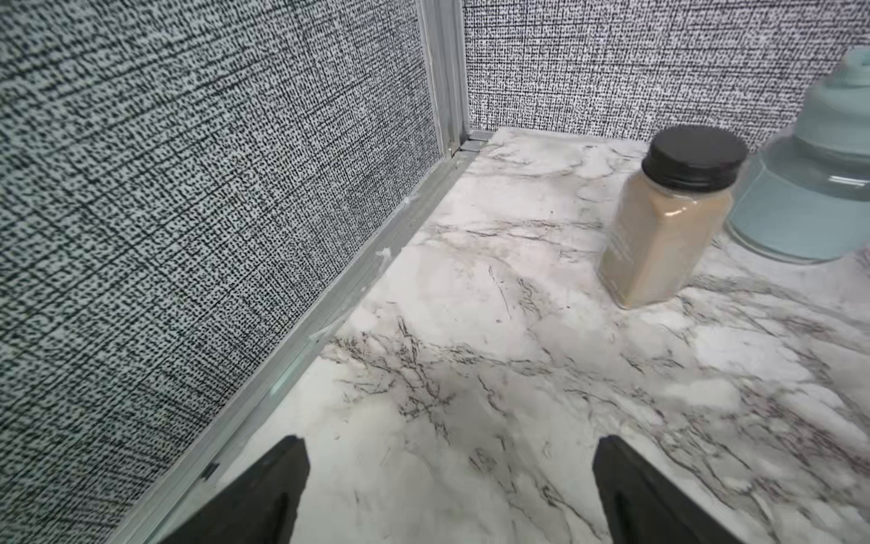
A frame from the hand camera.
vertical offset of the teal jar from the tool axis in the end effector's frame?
1.2 inches up

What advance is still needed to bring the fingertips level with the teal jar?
5.3 inches

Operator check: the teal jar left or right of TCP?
right

